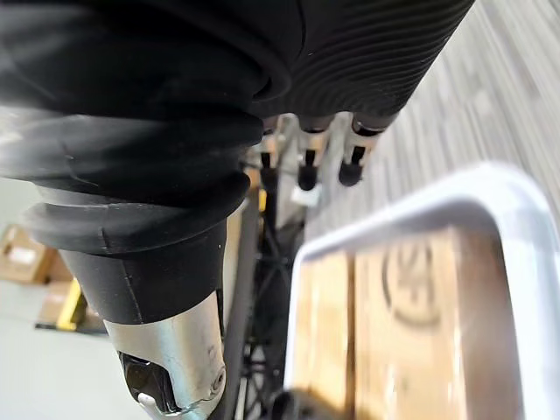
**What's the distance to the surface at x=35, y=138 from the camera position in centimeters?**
roughly 5.0 cm

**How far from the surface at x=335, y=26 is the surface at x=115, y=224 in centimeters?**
roughly 6.8 cm

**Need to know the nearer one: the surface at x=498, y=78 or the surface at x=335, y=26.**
the surface at x=335, y=26

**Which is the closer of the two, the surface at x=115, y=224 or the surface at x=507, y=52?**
the surface at x=115, y=224

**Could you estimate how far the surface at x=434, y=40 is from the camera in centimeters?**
roughly 7.2 cm

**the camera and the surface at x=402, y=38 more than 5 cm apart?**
yep

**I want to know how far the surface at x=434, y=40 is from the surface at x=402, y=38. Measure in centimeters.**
roughly 1.0 cm

